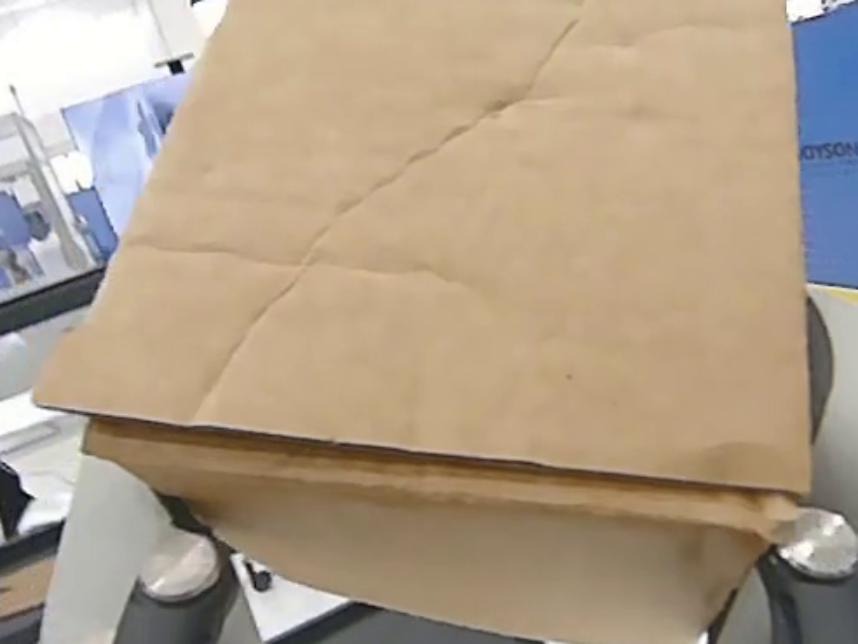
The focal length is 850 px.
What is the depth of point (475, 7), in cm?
11.4
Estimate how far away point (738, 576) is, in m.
0.093
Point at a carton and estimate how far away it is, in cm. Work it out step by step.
Location: (482, 227)
Opposite edges: (106, 279), (807, 298)
Apparent size = √((807 - 106)² + (298 - 279)²) = 701 px
Real size ≈ 7.9 cm
Distance = focal length × real size / apparent size = 850 × 7.9 / 701 = 9.6 cm
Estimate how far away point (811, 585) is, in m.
0.085
